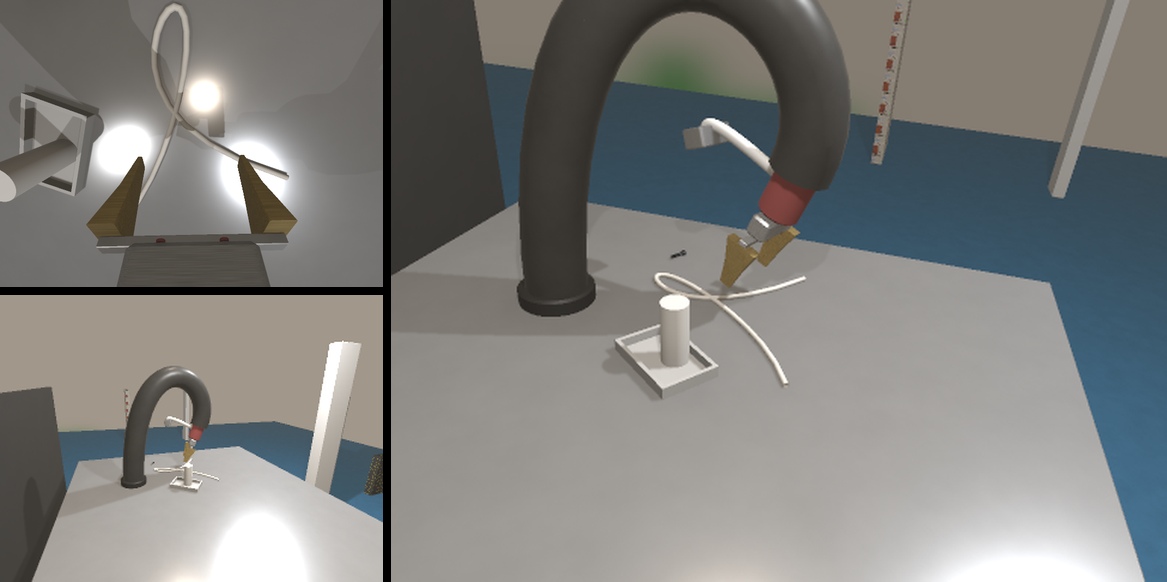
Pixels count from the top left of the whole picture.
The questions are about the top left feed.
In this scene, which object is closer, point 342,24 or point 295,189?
point 342,24

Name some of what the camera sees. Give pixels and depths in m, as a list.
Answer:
- tray (56, 128): 0.197 m
- cylinder (34, 167): 0.153 m

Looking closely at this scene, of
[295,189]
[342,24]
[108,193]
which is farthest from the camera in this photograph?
[108,193]

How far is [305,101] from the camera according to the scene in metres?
0.172

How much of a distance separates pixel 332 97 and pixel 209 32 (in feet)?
0.425

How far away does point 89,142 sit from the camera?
0.201 meters

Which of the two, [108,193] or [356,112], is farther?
[108,193]

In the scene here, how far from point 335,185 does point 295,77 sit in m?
0.128

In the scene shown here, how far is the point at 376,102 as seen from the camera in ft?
0.551

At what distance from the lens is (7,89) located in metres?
0.190

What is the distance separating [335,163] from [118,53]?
0.246 meters

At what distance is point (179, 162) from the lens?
0.203m

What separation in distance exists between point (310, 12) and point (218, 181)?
0.579ft

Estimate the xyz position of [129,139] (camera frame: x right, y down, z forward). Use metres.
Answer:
(-0.068, -0.004, 0.198)

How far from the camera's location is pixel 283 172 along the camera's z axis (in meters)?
0.197

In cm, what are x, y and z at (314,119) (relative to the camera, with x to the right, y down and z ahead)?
(12.0, -2.4, 17.7)

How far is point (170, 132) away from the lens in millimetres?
186

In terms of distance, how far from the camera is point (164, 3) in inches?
6.11
